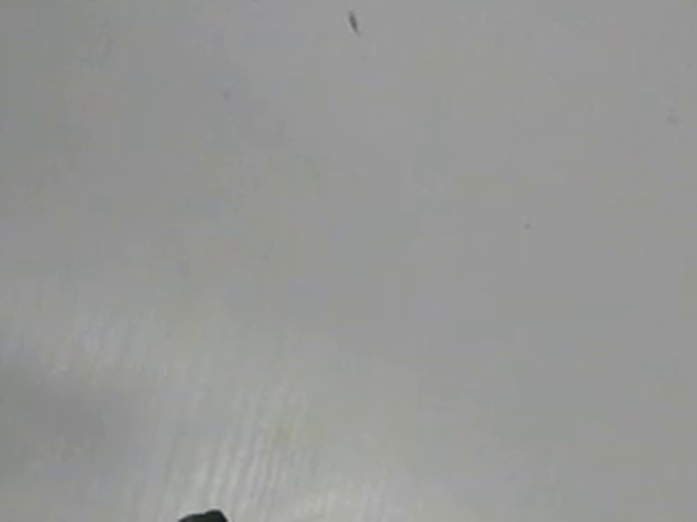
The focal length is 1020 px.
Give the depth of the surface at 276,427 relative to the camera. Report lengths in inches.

Roughly 12.5 inches from the viewpoint.

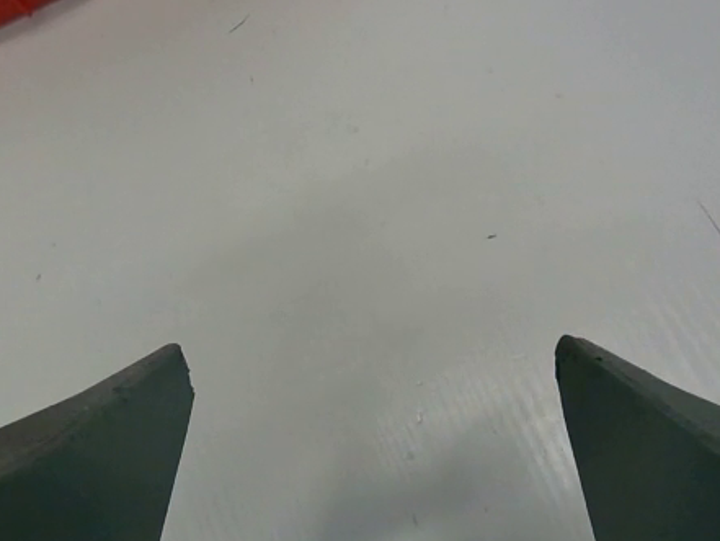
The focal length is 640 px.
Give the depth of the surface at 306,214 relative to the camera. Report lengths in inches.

Roughly 11.5 inches from the viewpoint.

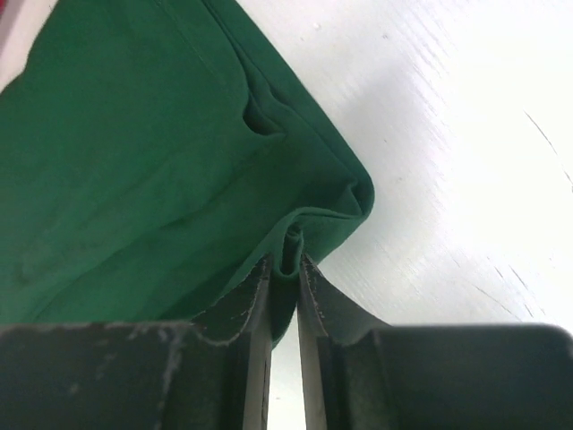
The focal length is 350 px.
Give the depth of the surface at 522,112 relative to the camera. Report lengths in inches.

Roughly 6.7 inches from the viewpoint.

